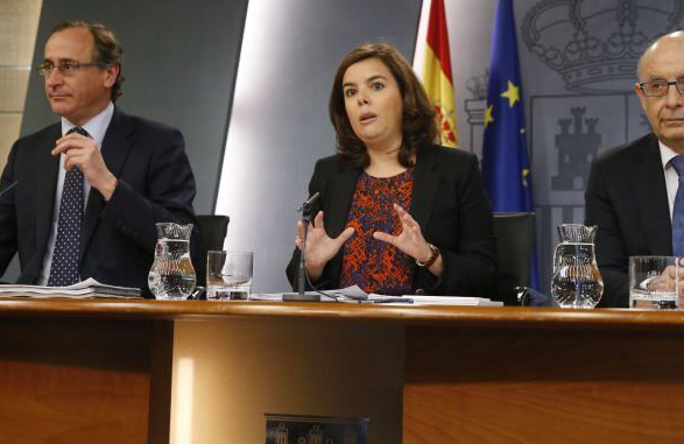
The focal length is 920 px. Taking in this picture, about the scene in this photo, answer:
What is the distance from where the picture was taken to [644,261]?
1.67 m

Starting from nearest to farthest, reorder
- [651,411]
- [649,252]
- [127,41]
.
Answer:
[651,411] → [649,252] → [127,41]

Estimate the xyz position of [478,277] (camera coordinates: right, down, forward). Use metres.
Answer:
(0.35, 0.14, 2.34)

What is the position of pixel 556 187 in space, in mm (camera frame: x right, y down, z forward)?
(946, -154, 4038)

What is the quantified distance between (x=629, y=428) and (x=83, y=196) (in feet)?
5.49

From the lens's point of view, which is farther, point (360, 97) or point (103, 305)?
point (360, 97)

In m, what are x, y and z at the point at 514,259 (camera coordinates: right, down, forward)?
(0.47, 0.10, 2.51)

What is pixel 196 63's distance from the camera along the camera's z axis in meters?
4.00

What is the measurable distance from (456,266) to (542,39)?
2.11 metres

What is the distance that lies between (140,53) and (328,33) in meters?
0.83

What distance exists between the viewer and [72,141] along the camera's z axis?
220 centimetres

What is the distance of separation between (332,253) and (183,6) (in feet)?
7.23

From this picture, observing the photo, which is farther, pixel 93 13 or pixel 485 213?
pixel 93 13

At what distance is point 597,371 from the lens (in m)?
1.44

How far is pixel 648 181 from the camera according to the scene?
2310mm

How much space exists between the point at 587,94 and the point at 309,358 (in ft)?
9.09

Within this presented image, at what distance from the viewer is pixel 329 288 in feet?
8.08

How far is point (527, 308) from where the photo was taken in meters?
1.35

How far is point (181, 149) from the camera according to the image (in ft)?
8.83

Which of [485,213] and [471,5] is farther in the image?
[471,5]

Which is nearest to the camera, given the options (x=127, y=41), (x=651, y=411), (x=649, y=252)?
(x=651, y=411)

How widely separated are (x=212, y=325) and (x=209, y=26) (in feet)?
8.51

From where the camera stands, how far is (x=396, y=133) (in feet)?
8.88
